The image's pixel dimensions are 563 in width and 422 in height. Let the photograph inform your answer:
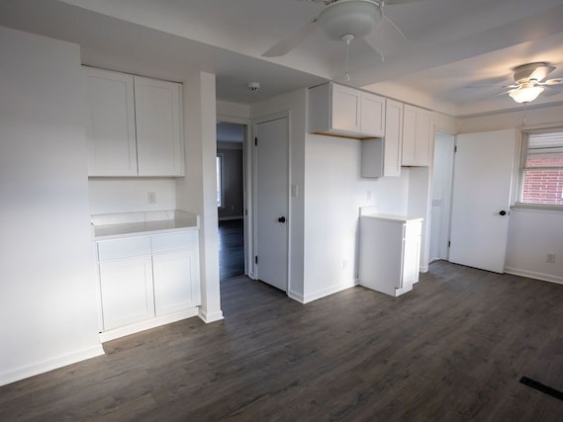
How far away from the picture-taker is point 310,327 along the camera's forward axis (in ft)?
9.38

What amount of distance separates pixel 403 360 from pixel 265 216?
2.17 meters

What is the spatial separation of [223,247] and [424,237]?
11.9 feet

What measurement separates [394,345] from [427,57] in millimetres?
2322

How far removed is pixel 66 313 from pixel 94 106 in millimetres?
1658

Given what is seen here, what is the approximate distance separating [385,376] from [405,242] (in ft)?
5.49

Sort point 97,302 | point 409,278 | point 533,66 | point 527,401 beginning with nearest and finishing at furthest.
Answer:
point 527,401 → point 97,302 → point 533,66 → point 409,278

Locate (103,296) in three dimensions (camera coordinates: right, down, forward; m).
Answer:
(-1.46, 0.70, 2.51)

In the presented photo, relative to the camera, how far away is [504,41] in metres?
2.07

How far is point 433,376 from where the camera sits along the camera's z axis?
2.19 m

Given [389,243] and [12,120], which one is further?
[389,243]

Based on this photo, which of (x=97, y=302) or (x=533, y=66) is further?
(x=533, y=66)

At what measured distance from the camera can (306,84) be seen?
3.08 m

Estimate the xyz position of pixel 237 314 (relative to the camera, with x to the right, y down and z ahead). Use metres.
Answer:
(-0.44, 1.05, 3.11)

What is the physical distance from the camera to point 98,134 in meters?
2.59

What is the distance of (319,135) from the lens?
3.33 m

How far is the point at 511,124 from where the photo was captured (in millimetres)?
4392

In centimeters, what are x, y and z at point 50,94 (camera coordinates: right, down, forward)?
(-158, -80, 209)

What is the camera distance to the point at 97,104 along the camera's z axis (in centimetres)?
256

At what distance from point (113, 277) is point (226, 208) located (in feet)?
23.1

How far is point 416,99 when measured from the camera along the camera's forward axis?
3.82 metres

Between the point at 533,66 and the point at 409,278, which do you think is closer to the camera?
the point at 533,66

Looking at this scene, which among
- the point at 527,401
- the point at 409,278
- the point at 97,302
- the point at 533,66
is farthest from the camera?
the point at 409,278
